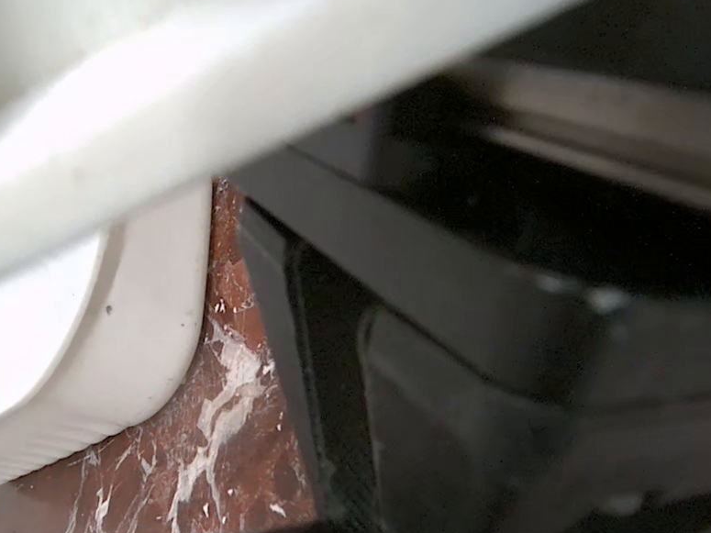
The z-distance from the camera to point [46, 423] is 23.8 centimeters.
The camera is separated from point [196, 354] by 25.9 centimeters.
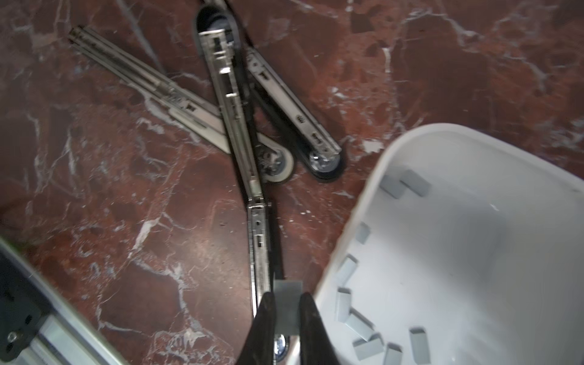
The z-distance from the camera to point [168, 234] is 23.2 centimeters.
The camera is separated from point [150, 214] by 23.6 centimeters.
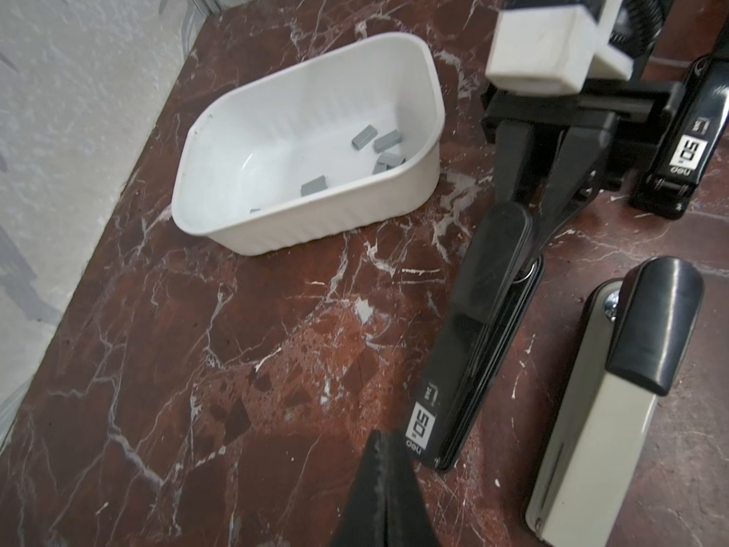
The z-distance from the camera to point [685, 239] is 19.3 centimeters.
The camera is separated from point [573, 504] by 13.6 centimeters.
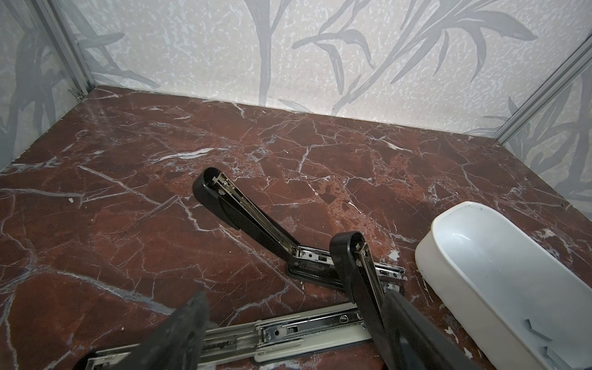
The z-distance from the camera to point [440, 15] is 46.7 centimeters.
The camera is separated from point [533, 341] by 27.3 centimeters.
